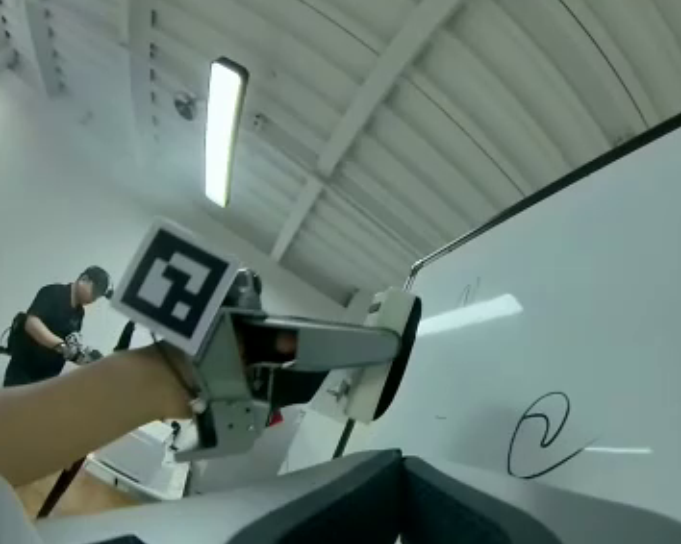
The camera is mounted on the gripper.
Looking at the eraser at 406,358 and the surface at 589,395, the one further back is the eraser at 406,358.
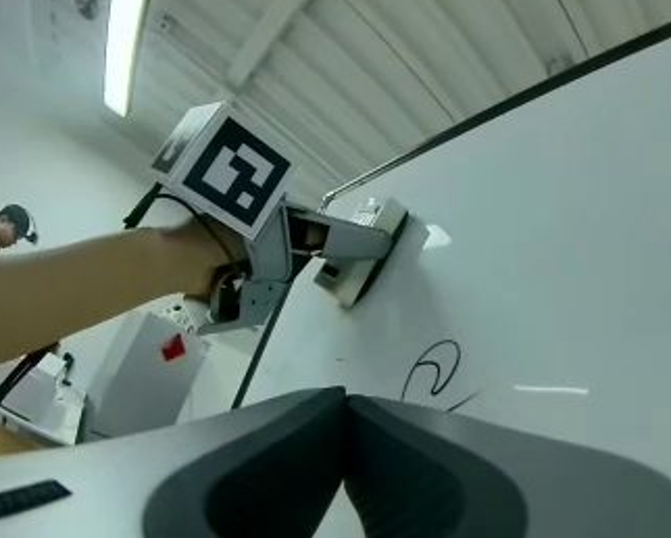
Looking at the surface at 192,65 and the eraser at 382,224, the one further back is the surface at 192,65.
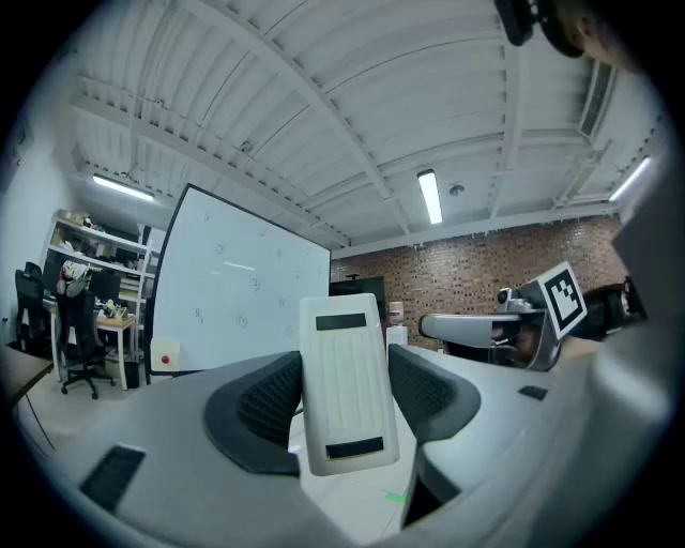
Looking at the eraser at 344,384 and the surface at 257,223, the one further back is the surface at 257,223.
